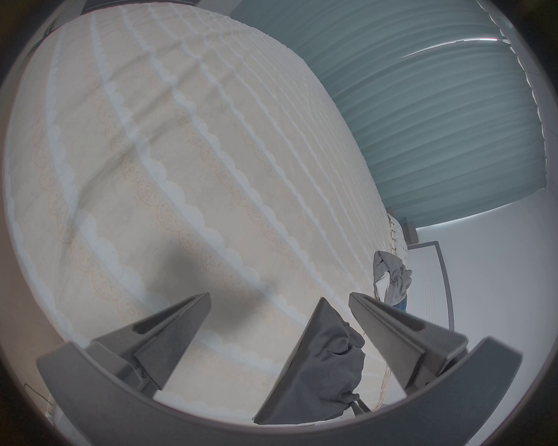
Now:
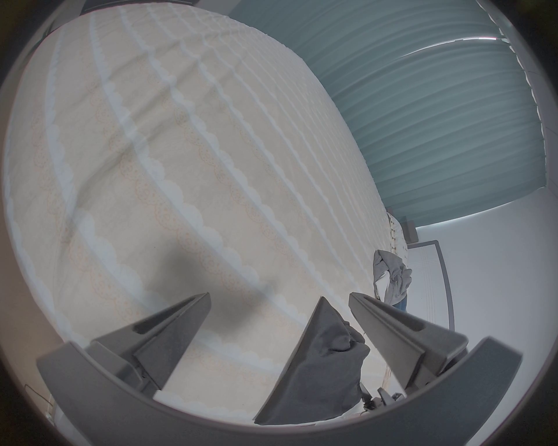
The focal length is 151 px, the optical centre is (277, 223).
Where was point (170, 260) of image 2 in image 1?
[171, 261]
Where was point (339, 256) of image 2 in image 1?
[340, 257]
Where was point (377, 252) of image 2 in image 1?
[377, 252]
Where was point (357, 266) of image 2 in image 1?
[357, 266]
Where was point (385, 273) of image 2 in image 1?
[385, 273]
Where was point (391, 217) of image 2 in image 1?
[391, 217]
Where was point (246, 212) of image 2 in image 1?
[247, 213]
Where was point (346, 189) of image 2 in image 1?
[346, 190]
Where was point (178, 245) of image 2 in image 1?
[180, 246]
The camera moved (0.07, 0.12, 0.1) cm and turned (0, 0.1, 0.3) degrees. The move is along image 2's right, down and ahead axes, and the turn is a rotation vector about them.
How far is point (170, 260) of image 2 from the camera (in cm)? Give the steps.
Match in image 1: (171, 261)
Lens distortion: too large to triangulate
Depth by eye ≈ 10.9 cm
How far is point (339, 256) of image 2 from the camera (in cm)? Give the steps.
Match in image 1: (340, 257)
Lens distortion: small
With the camera's turn undone = (340, 257) rotated by (0, -0.1, -0.3) degrees = (340, 257)
Shift in x = 340 − 339 = 1 px, too small to triangulate
Depth by eye ≈ 32.0 cm
